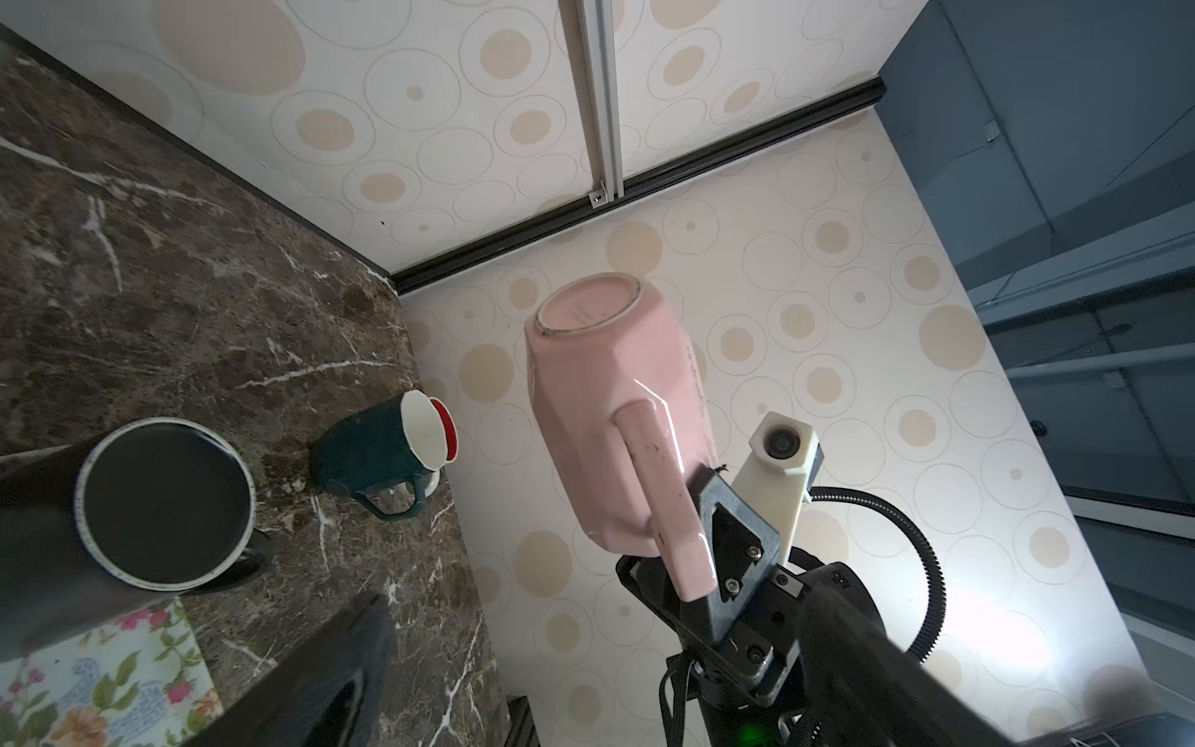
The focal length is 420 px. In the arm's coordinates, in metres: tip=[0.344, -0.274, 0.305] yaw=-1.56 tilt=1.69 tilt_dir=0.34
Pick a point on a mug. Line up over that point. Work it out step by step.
Mug: pixel (388, 444)
Where the gripper would land: left of the image
Gap right in the image ≈ -0.023 m (measured in the arm's xy plane; from this camera angle, the point appears right of the landing spot)
Gap up in the image ≈ 0.306 m
Image right, in the arm's axes = (cos(yaw), sin(yaw)) = (cos(-1.56), sin(-1.56)) = (0.011, -1.000)
Image up, in the arm's axes = (-sin(yaw), cos(yaw)) = (1.000, 0.011)
Move = gap right * image right + gap up * image up = -0.023 * (0.011, -1.000) + 0.306 * (1.000, 0.011) = (0.306, 0.026) m
Target = tip + move = (0.344, -0.274) + (0.306, 0.026) = (0.650, -0.248) m
Distance to move = sqrt(0.306^2 + 0.026^2) = 0.307 m
Lined up already (within 0.02 m)? 0.307 >= 0.02, so no
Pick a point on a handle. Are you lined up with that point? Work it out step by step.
Handle: pixel (682, 543)
Where the gripper would land: left of the image
Gap right in the image ≈ 0.023 m
Gap up in the image ≈ 0.053 m
Image right, in the arm's axes = (cos(yaw), sin(yaw)) = (cos(-1.56), sin(-1.56)) = (0.011, -1.000)
Image up, in the arm's axes = (-sin(yaw), cos(yaw)) = (1.000, 0.011)
Move = gap right * image right + gap up * image up = 0.023 * (0.011, -1.000) + 0.053 * (1.000, 0.011) = (0.053, -0.022) m
Target = tip + move = (0.344, -0.274) + (0.053, -0.022) = (0.397, -0.296) m
Distance to move = sqrt(0.053^2 + (-0.022)^2) = 0.057 m
Lined up (within 0.02 m)? 0.057 >= 0.02, so no
